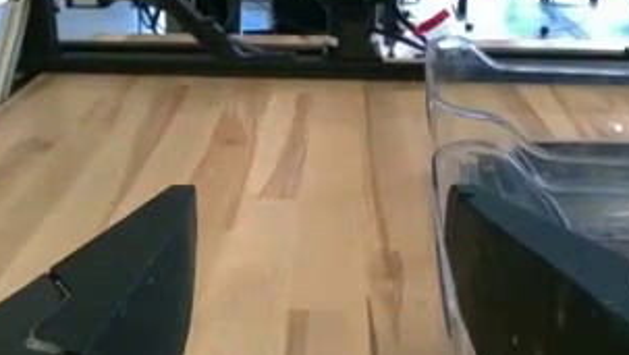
measured depth of pixel (306, 94): 70.2 cm.
pixel (289, 129) depth: 62.2 cm.
pixel (67, 44) vs pixel (231, 229) closest: Pixel (231, 229).
pixel (387, 279) camera range: 41.9 cm.
closest between pixel (266, 322) and pixel (347, 194): Pixel (266, 322).
estimated 3D distance, pixel (387, 279) to pixel (347, 194): 10.7 cm.
